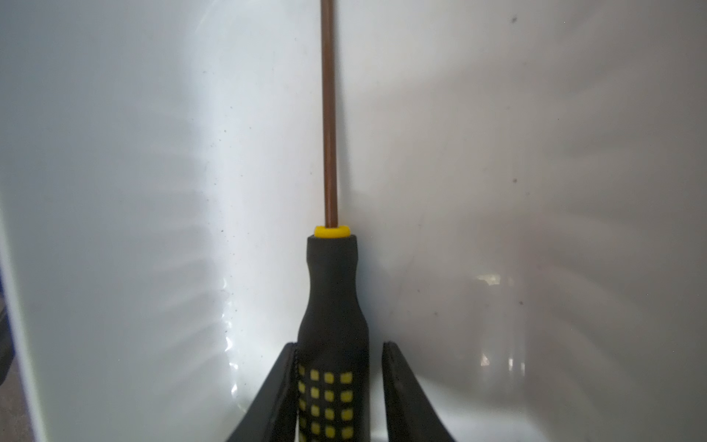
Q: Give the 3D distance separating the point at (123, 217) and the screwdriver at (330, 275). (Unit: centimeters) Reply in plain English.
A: About 8.1 cm, straight-line.
